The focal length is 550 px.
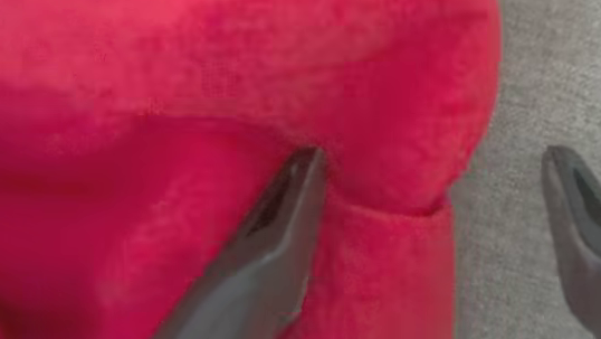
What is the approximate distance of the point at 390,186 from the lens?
102 mm

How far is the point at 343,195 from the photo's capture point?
0.352 ft

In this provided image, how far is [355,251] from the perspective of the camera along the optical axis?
10.4 cm

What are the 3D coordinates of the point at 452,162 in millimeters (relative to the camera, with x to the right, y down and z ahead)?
(27, -1, 97)

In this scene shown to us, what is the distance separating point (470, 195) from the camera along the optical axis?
0.337ft

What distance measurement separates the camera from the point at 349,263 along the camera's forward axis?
0.339ft

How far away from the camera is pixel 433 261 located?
0.102m

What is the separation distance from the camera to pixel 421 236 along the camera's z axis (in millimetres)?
102

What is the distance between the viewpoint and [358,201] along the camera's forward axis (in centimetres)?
10.6

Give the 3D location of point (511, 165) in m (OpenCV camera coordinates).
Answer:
(0.039, 0.000, 0.099)

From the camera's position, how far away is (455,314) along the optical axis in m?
0.107
